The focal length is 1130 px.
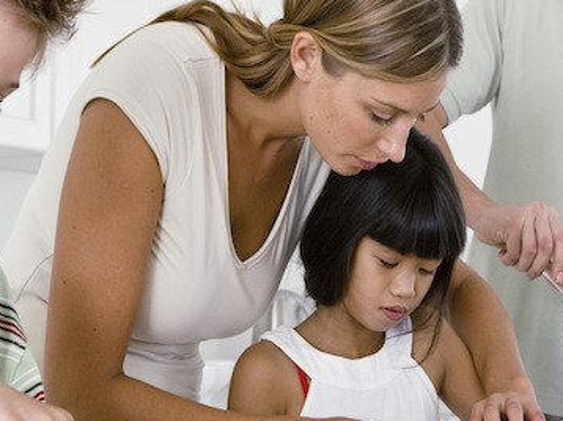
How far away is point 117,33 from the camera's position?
3422 mm

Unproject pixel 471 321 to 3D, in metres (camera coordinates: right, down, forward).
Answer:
(0.32, 0.19, 1.92)

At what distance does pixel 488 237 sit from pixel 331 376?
349 mm

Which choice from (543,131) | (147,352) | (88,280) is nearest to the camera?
(88,280)

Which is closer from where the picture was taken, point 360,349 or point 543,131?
point 360,349

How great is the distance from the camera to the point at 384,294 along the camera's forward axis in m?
1.82

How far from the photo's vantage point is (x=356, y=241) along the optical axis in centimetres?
181

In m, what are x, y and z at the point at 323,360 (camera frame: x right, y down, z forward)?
(0.07, 0.25, 1.87)

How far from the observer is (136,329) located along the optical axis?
1.53 metres

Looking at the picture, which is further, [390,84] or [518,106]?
[518,106]

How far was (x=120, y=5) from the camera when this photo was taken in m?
3.43

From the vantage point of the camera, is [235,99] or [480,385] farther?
[480,385]

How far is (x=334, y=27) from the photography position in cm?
140

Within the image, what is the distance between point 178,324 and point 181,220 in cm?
15

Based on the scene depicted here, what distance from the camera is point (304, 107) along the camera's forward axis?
4.85ft

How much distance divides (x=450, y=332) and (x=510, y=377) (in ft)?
0.80

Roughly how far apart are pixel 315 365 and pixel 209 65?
23.5 inches

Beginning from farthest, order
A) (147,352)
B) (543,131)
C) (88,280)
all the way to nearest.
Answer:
(543,131) > (147,352) > (88,280)

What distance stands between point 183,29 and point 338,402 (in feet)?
2.25

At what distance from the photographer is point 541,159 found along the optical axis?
232 cm

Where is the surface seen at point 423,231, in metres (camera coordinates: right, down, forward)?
(0.23, 0.03, 1.81)

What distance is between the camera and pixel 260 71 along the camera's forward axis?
1491 mm

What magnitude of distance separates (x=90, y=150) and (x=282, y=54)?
0.98ft
